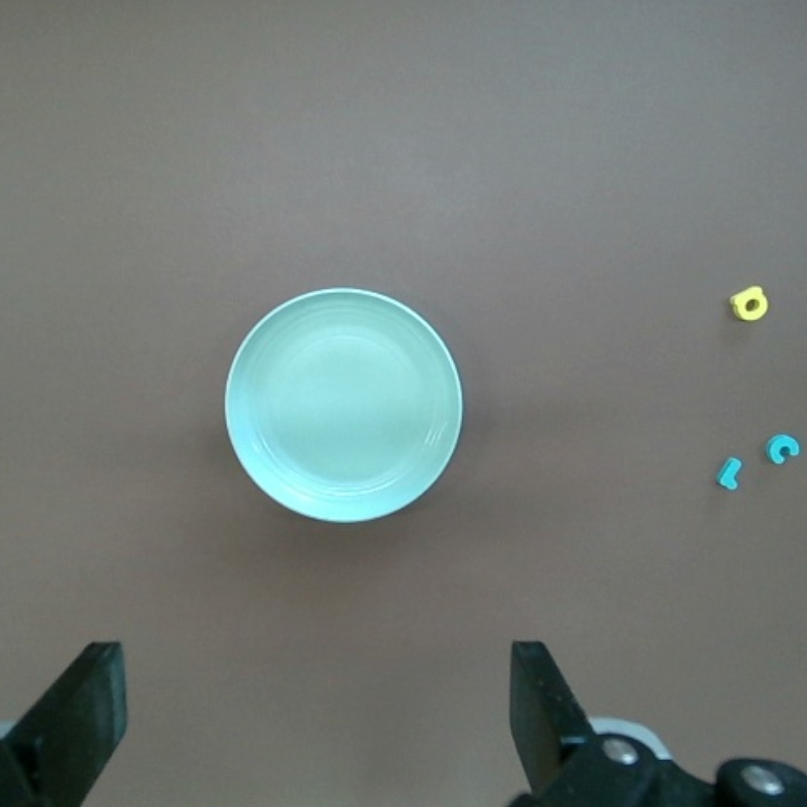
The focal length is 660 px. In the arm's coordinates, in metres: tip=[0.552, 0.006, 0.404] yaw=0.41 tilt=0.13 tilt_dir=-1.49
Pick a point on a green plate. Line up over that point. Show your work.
Green plate: at (344, 406)
Going straight down, the gripper lands at: (368, 380)
Gap right in the picture: about -0.022 m
Gap up in the picture: about -0.022 m
Picture right, in the arm's axes = (cos(yaw), sin(yaw)) = (cos(0.41), sin(0.41)) = (0.917, 0.399)
Picture up, in the arm's axes = (-sin(yaw), cos(yaw)) = (-0.399, 0.917)
Move = gap right * picture right + gap up * picture up = -0.022 * (0.917, 0.399) + (-0.022) * (-0.399, 0.917) = (-0.011, -0.029) m
Goal = tip + move = (0.552, 0.006) + (-0.011, -0.029) = (0.541, -0.023) m
Length of the move = sqrt((-0.011)^2 + (-0.029)^2) = 0.031 m
Lined up already (within 0.02 m)? 0.031 >= 0.02, so no
